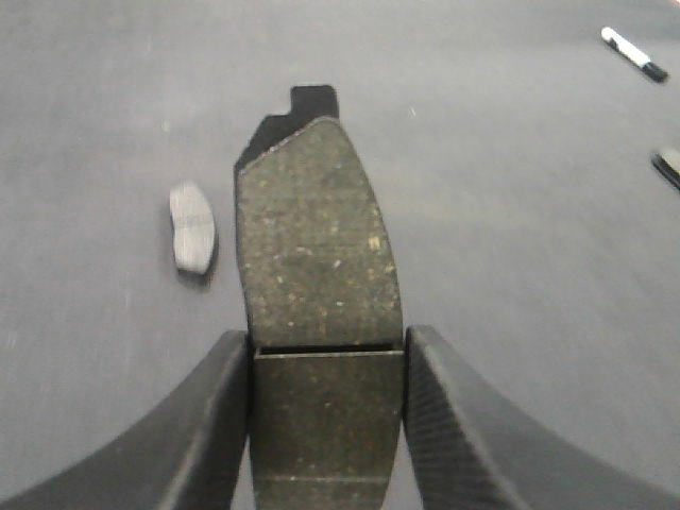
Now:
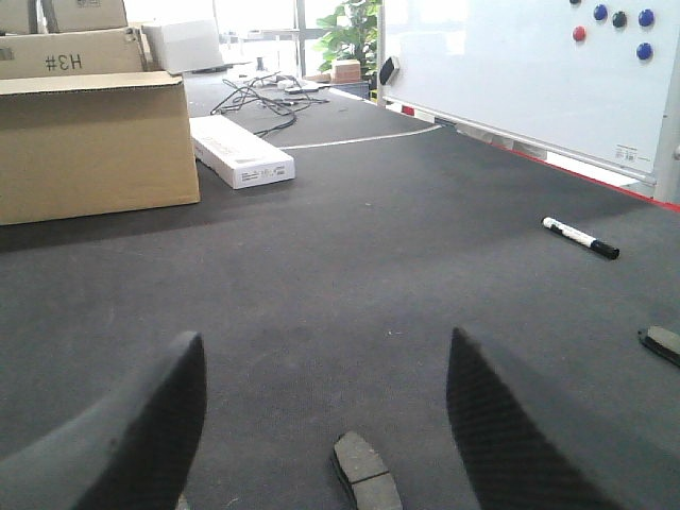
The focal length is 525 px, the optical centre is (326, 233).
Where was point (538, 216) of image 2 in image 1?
[598, 24]
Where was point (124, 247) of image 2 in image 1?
out of view
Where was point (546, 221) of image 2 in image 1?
[605, 32]
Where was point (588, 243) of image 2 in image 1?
[640, 63]
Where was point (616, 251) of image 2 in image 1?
[666, 76]
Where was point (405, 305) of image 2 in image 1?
[435, 89]
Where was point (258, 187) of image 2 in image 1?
out of view
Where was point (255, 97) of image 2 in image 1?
out of view
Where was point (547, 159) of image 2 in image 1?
out of view
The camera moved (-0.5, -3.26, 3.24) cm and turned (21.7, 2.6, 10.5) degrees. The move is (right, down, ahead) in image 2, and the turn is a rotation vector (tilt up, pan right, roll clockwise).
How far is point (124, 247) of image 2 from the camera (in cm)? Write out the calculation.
Match in image 1: out of view, so can't triangulate
Depth ≈ 84.6 cm
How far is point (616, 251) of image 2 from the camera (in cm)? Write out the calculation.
Match in image 1: (666, 76)
Lens distortion: small
With the camera's turn undone = (666, 76) rotated by (-21.7, -2.6, -10.5) degrees = (601, 228)
Parallax in y = 228 − 251 = -23 px
Pixels from centre = 228 − 233 = -5 px
Depth = (focal length × move down − pixels from centre × move ahead) / parallax = (525 × (-3.26) − (-5) × 3.24) / (-23) = (-1711.5 − (-16.2)) / (-23) = -1695.3 / (-23) = 73.7 cm
